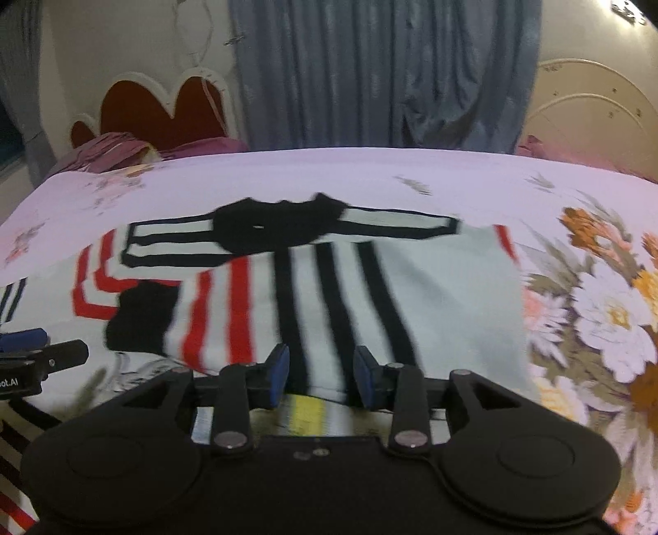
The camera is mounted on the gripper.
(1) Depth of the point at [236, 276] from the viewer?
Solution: Around 261mm
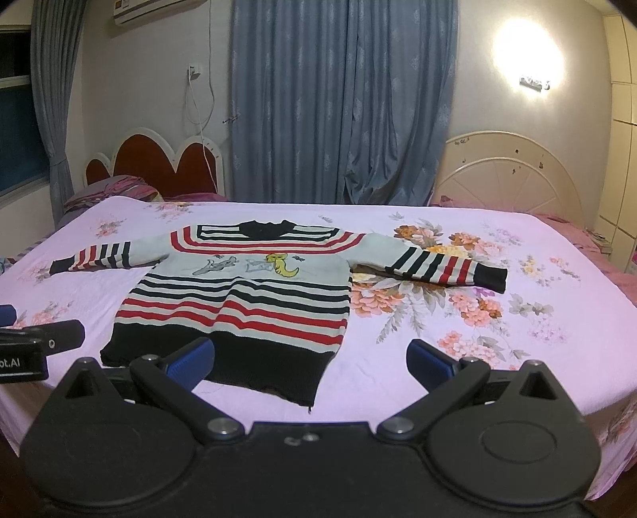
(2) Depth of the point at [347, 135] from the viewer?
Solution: Around 1759mm
